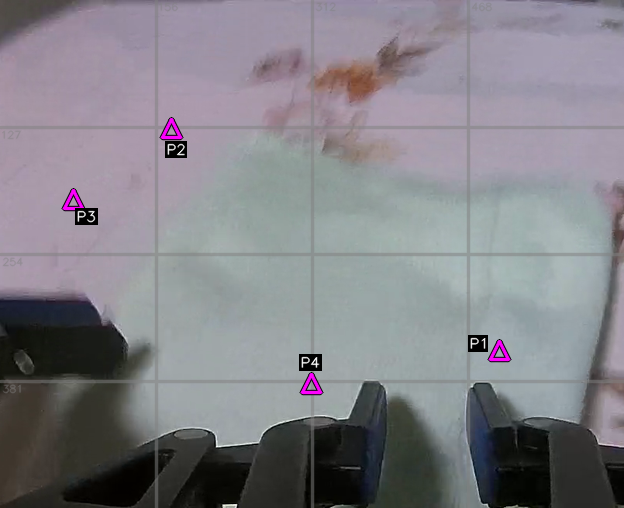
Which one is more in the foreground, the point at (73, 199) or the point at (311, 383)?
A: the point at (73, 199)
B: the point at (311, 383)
B: the point at (311, 383)
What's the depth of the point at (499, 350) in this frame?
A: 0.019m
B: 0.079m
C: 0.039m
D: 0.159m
D: 0.159m
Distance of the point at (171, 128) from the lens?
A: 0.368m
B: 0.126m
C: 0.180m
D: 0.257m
A: 0.368m
